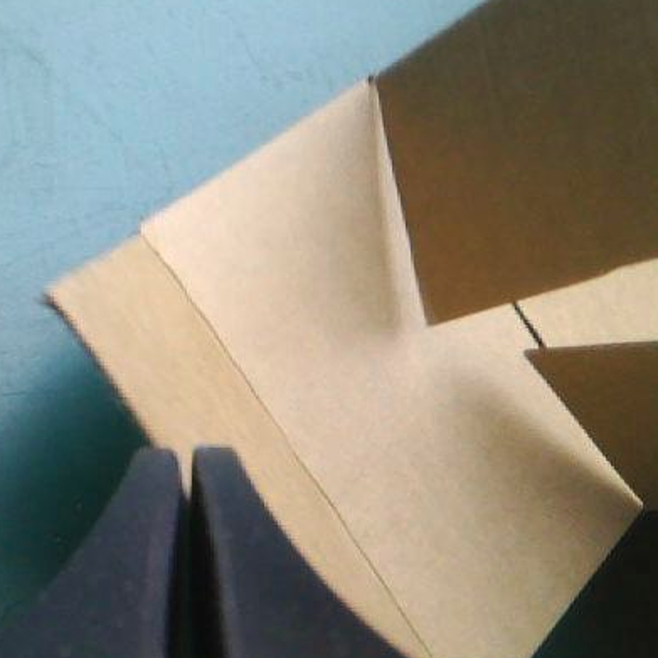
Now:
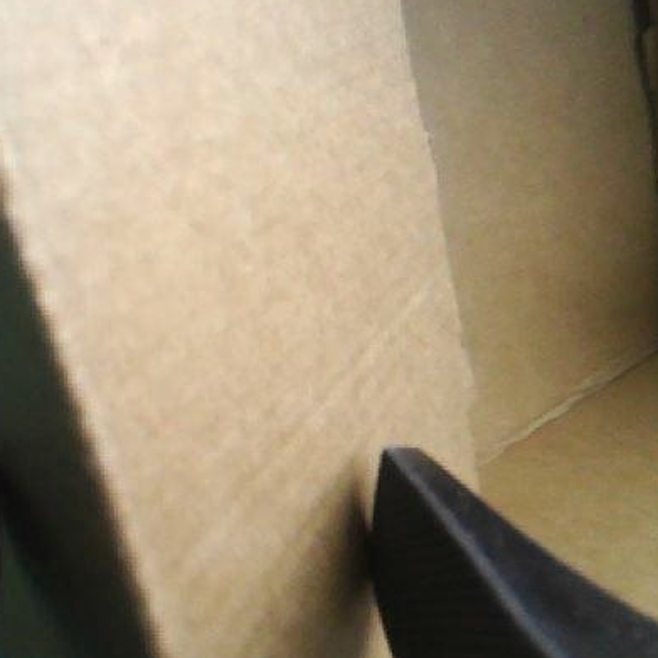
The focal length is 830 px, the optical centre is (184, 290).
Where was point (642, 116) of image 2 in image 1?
out of view
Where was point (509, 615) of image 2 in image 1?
on the gripper
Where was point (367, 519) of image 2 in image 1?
on the gripper
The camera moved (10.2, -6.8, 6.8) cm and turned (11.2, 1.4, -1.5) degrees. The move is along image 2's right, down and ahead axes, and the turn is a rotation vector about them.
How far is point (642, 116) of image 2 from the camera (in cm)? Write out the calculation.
Match in image 1: out of view, so can't triangulate
Estimated depth ≈ 30.1 cm
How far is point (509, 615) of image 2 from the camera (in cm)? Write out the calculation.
Match in image 1: it moves with the camera, so can't triangulate
Estimated depth ≈ 7.7 cm
